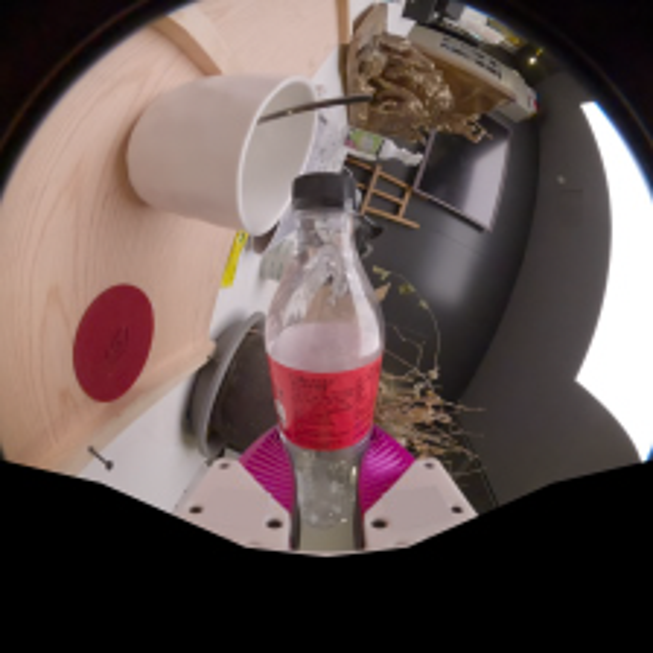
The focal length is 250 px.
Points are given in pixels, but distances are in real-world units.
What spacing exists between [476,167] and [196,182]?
9.145ft

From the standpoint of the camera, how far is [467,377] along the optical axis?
2.63m

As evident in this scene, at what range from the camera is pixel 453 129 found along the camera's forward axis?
1.551ft

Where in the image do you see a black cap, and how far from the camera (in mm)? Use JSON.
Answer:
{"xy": [316, 196], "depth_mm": 84}

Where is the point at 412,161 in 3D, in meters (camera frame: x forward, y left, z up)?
(0.573, -0.235, 0.455)

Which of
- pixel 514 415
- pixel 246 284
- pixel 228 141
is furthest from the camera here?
pixel 514 415

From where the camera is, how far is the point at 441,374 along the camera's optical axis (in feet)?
8.63

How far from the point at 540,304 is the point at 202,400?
275.4 centimetres

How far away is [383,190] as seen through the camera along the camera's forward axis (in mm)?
2081

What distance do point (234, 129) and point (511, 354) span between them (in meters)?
2.86

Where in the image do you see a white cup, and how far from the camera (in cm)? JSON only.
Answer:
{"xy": [205, 147], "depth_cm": 6.7}

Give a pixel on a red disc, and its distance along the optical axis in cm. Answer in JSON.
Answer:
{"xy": [112, 339], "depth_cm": 12.6}

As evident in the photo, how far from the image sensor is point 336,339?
0.09 m

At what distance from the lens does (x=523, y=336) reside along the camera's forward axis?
2.01 meters

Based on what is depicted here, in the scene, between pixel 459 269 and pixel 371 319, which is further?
pixel 459 269

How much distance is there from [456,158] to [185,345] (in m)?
2.68

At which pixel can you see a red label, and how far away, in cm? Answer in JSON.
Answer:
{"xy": [319, 403], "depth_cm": 9.4}

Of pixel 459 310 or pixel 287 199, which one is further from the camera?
pixel 459 310

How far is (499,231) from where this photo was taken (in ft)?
6.84

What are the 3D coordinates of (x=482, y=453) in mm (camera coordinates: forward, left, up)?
(2047, -1623, -1348)

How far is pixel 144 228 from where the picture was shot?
0.13 m

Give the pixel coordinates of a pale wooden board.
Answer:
(74, 249)

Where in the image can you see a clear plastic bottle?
[316, 336]
